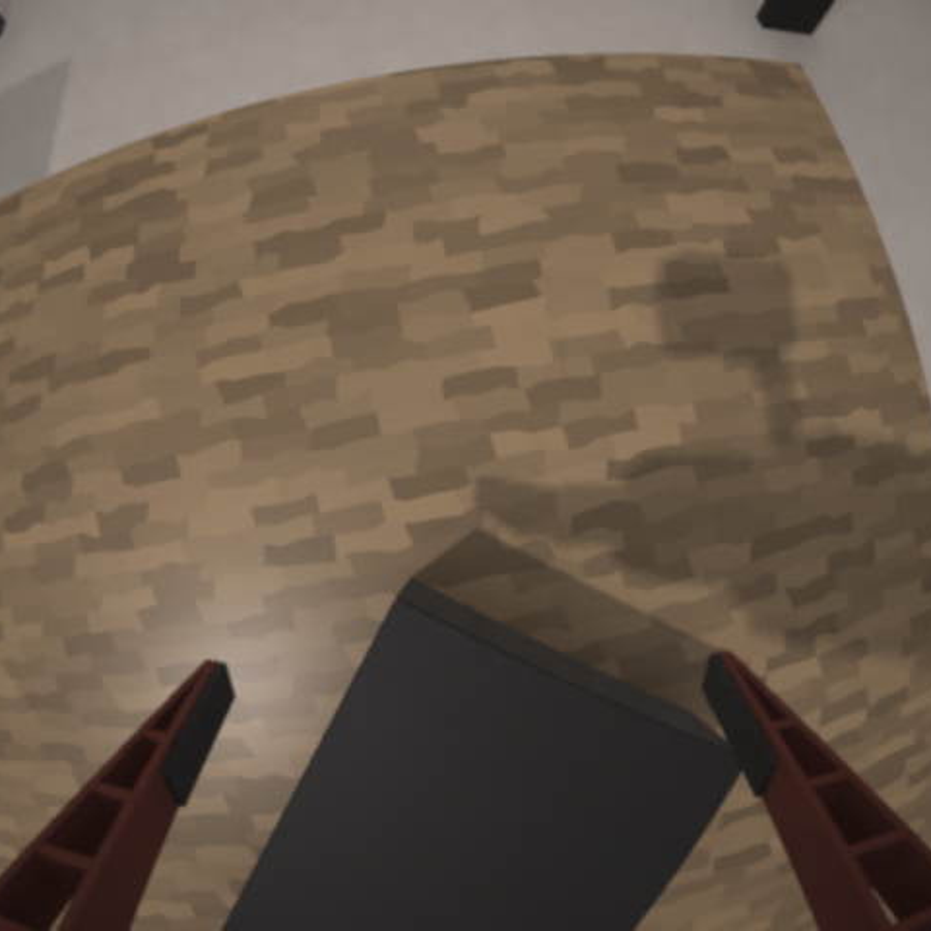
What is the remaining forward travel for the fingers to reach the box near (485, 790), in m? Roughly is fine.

0.04

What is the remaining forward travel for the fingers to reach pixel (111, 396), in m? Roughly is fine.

0.15

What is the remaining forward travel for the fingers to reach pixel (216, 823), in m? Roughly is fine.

0.07

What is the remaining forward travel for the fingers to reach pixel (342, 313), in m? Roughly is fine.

0.17

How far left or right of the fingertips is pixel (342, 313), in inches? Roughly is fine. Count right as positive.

-2

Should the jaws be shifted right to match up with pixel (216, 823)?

no

